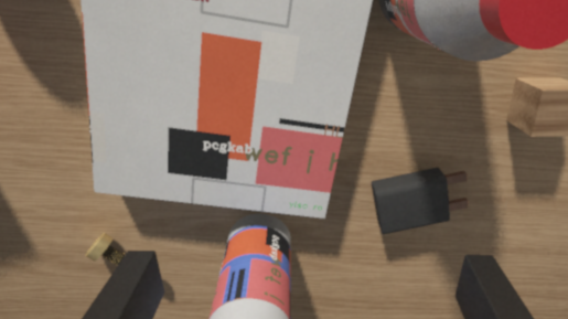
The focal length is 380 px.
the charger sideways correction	right by 7 centimetres
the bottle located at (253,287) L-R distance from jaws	left by 3 centimetres
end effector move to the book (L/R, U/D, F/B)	left by 5 centimetres, up by 4 centimetres, forward by 11 centimetres
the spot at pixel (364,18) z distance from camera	20 centimetres
